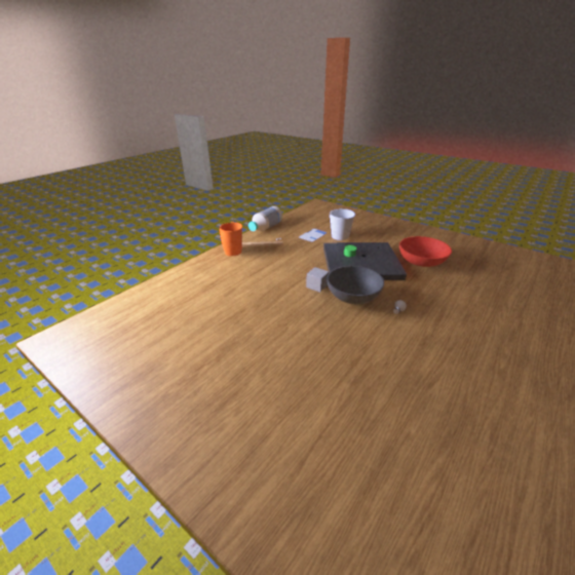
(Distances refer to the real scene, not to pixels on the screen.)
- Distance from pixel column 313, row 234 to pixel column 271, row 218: 6.0 inches
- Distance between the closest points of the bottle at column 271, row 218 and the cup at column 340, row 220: 7.1 inches
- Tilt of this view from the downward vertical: 57 degrees
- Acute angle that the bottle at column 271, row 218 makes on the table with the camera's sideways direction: 54 degrees
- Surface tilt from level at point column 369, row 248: 0 degrees
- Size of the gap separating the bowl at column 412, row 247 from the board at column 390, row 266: 0.6 inches
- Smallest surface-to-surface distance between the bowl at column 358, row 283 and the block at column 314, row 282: 0.5 inches
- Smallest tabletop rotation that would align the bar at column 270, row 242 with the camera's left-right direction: 4 degrees
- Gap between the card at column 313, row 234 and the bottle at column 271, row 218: 4.2 inches
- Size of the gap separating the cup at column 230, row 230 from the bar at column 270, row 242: 0.6 inches
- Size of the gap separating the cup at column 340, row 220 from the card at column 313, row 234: 0.9 inches
